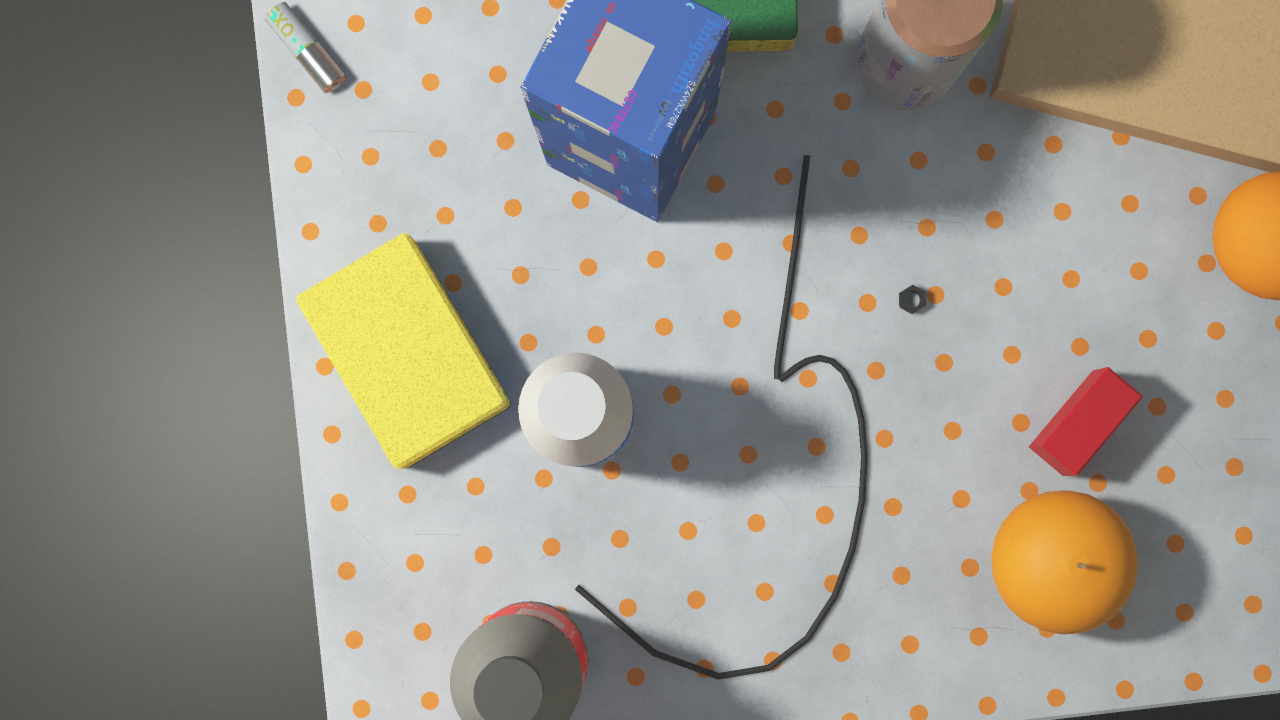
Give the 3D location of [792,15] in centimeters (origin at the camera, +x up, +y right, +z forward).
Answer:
(17.3, 7.7, 95.4)

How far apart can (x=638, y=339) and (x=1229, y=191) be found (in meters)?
0.315

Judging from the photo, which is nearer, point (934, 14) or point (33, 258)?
point (934, 14)

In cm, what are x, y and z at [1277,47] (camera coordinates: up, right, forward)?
(15.8, 32.2, 95.9)

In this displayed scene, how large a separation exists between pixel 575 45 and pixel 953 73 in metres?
0.212

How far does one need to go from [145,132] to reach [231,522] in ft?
1.259

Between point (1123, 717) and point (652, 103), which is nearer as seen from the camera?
point (652, 103)

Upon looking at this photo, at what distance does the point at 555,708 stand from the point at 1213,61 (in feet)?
1.516

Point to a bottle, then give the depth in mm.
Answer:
[576,410], 832 mm

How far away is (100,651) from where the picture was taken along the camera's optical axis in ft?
5.885

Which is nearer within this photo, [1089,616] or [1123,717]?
[1089,616]

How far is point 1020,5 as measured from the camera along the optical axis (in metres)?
0.961

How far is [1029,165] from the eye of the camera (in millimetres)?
980

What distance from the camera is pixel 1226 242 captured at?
3.074ft

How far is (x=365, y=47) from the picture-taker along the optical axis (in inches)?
38.85

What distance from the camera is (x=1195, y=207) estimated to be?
3.210 ft

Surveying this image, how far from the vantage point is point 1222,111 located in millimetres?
957

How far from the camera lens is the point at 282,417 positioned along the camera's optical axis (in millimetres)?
1806
